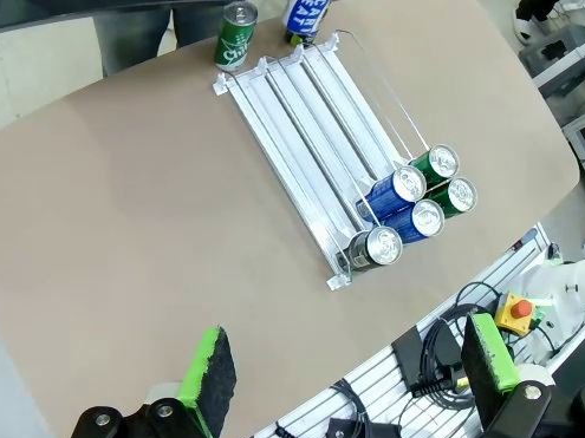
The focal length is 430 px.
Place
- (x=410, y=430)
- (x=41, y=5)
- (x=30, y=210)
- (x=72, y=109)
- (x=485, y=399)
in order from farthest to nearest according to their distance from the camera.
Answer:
(x=410, y=430), (x=72, y=109), (x=30, y=210), (x=41, y=5), (x=485, y=399)

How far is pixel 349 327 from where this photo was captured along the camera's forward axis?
0.65m

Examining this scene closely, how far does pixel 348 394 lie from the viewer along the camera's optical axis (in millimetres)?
746

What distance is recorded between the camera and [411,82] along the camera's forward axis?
0.78 metres

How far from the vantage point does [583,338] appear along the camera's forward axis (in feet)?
2.79

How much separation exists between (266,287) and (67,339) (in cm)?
30.6

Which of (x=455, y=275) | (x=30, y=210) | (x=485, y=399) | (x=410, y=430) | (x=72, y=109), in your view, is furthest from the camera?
(x=410, y=430)

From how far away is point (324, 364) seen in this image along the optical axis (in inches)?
24.69

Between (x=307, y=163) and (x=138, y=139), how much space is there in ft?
0.89

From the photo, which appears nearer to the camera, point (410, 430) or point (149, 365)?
point (149, 365)

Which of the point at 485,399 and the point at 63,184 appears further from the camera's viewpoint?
the point at 63,184

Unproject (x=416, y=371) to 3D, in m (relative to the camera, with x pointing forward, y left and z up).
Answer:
(0.803, -0.247, -0.309)

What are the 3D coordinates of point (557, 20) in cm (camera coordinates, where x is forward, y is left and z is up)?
(254.7, -198.0, 150.3)

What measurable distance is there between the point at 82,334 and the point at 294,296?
32.1cm

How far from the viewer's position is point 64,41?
1.51 m

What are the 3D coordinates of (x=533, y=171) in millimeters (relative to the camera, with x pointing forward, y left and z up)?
(826, -523, 102)

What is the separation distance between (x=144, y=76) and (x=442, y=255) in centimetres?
59.2

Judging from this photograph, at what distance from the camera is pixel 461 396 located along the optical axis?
31.63 inches

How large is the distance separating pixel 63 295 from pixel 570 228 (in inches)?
92.70

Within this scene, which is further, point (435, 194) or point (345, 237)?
point (345, 237)

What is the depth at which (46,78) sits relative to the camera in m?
1.46

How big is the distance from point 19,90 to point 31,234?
1240mm

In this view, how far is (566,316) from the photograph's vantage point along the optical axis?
0.81 metres
